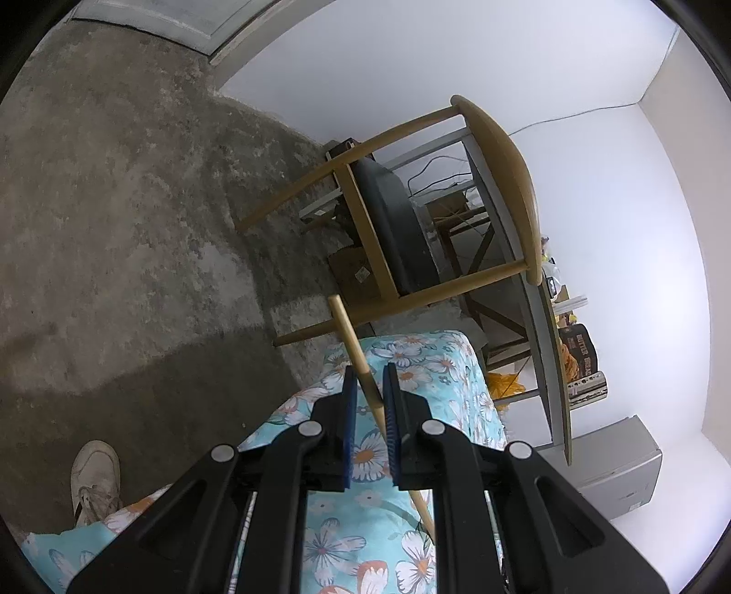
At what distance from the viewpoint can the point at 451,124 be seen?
1424 mm

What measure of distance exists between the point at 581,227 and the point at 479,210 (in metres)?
0.971

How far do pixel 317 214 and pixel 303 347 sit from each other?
52.5 cm

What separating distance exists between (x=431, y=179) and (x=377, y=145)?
1142 millimetres

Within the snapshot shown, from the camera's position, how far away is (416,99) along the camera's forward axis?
47.06 inches

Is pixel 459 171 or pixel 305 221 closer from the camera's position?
pixel 305 221

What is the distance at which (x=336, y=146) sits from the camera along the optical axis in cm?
140.9

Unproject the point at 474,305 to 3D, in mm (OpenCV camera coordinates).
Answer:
(667, -10, 1647)

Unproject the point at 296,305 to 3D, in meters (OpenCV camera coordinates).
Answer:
(-0.221, -0.005, 0.874)

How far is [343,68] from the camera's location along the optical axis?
0.868 meters

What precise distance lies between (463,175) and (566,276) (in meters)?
1.068

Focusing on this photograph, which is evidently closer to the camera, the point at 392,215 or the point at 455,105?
the point at 455,105

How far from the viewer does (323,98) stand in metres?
1.028

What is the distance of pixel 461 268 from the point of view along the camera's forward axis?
1656mm

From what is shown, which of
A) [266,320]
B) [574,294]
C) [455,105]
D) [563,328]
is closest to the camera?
[455,105]

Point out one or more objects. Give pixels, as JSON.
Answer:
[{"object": "wooden chair", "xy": [434, 220]}, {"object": "wooden chopstick", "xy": [361, 361]}, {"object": "shoe", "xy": [94, 475]}]

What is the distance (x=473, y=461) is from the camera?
0.201 feet

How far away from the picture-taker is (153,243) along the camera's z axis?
48.6 cm
